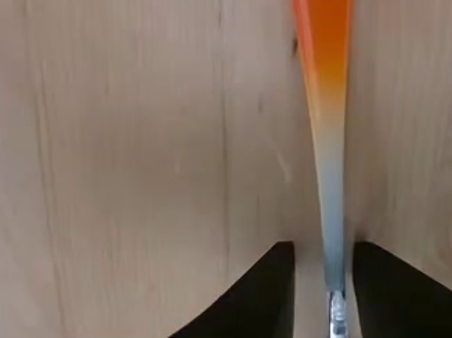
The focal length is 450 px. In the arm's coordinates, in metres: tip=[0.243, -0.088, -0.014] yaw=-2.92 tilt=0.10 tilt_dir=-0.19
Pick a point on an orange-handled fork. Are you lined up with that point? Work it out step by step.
Orange-handled fork: at (329, 206)
Where the gripper would land: (323, 259)
Error right in the image ≈ 0.000 m
Error up in the image ≈ 0.015 m
Image right, in the arm's axes = (cos(yaw), sin(yaw)) = (cos(-2.92), sin(-2.92)) = (-0.976, -0.220)
Image up, in the arm's axes = (-sin(yaw), cos(yaw)) = (0.220, -0.976)
Move = error right * image right + error up * image up = 0.000 * (-0.976, -0.220) + 0.015 * (0.220, -0.976) = (0.003, -0.015) m
Target = tip + move = (0.243, -0.088) + (0.003, -0.015) = (0.246, -0.103) m
Length of the move = sqrt(0.003^2 + (-0.015)^2) = 0.015 m
Lined up (within 0.02 m)? 0.015 < 0.02, so yes
